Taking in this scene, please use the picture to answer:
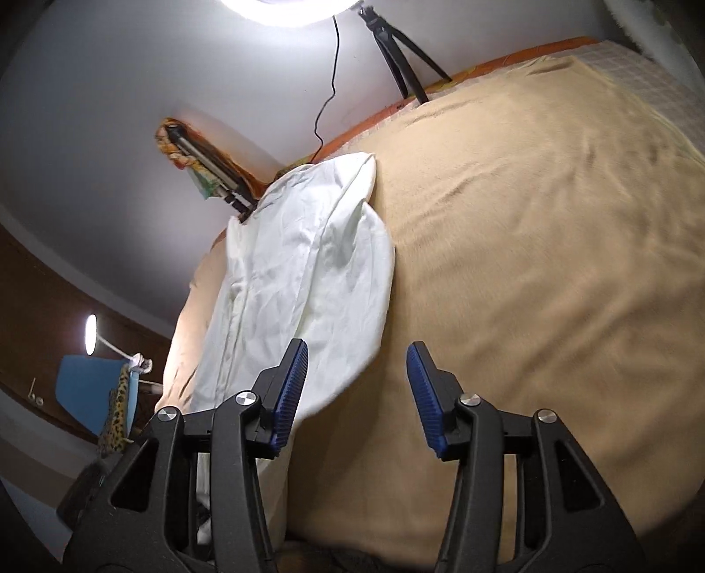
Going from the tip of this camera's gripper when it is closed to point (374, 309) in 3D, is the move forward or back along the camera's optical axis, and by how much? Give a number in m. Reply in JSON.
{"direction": "forward", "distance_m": 0.070}

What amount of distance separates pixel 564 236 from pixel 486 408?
170 mm

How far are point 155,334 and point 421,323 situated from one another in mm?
2029

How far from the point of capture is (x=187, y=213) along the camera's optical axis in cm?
73.6

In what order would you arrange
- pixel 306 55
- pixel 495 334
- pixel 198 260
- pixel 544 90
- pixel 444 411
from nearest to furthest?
pixel 444 411
pixel 495 334
pixel 544 90
pixel 306 55
pixel 198 260

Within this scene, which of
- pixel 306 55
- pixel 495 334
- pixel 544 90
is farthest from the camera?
pixel 306 55

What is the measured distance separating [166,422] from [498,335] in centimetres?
18.6

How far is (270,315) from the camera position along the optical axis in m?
0.342

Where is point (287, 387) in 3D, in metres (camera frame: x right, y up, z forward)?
(-0.024, -0.038, 0.090)

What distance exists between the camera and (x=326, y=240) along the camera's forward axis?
29.6 centimetres

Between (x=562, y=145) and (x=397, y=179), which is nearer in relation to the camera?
(x=562, y=145)

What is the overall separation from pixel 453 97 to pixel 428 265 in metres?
0.306

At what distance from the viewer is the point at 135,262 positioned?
0.986 metres

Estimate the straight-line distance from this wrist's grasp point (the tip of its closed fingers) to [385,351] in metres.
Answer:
0.088

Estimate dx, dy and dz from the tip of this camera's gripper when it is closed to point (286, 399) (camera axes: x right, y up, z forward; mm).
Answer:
(-24, -4, -44)

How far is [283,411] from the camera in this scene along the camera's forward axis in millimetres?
80

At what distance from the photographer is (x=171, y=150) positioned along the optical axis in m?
0.463

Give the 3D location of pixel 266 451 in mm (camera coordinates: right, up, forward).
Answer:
(-26, -51, 67)

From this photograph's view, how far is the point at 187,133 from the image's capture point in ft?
1.534

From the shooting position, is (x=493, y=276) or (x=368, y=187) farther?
(x=368, y=187)

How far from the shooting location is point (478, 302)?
18.6cm

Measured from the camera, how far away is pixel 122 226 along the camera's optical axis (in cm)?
76.9

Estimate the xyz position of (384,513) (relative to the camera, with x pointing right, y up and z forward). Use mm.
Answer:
(22, -167, 141)

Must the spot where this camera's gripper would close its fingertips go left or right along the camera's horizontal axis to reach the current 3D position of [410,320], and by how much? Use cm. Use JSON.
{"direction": "right", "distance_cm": 4.4}

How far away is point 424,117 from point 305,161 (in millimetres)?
310

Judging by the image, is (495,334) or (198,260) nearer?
(495,334)

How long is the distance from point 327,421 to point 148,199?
878 mm
